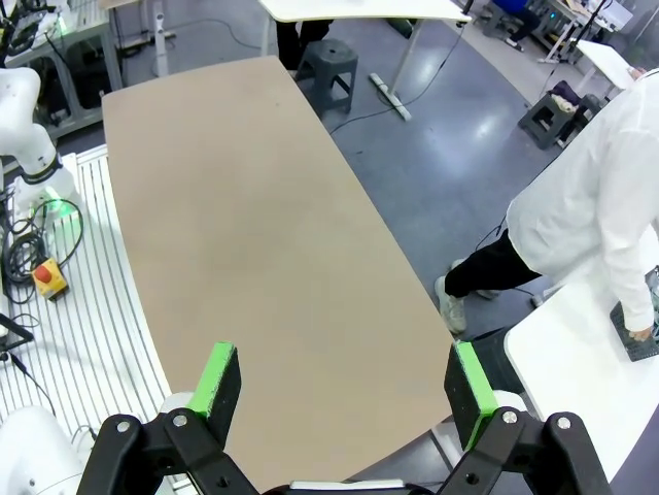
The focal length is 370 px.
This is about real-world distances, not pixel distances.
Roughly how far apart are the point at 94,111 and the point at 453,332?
8.173ft

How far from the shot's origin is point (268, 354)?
72.0cm

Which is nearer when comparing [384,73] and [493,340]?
[493,340]

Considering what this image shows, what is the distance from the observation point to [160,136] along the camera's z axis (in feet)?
2.96

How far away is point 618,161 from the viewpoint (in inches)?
26.00

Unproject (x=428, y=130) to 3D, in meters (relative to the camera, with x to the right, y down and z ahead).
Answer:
(0.695, -0.894, 2.499)

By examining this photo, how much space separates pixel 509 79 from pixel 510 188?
1622mm

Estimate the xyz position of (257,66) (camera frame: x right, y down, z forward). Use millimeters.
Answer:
(-242, -624, 1106)

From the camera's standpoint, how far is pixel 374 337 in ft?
2.57

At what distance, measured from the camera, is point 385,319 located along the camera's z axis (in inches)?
31.79

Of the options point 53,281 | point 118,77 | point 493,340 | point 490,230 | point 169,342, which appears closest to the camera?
point 169,342

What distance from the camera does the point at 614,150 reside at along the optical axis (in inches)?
26.23

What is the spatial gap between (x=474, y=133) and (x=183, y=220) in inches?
96.73

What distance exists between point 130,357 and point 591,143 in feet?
4.17

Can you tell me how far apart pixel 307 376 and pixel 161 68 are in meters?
1.86

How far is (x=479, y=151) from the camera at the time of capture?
2.52 meters

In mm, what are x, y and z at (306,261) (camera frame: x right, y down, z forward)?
(-56, 12, 829)

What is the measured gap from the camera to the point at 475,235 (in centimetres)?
214.5

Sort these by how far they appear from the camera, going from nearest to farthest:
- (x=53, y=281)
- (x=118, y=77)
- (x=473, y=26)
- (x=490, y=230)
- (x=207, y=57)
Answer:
1. (x=53, y=281)
2. (x=118, y=77)
3. (x=490, y=230)
4. (x=207, y=57)
5. (x=473, y=26)

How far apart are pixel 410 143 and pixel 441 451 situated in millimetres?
1865

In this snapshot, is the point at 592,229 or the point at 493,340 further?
the point at 493,340

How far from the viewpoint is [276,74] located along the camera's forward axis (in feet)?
3.62

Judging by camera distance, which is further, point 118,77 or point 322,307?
point 118,77
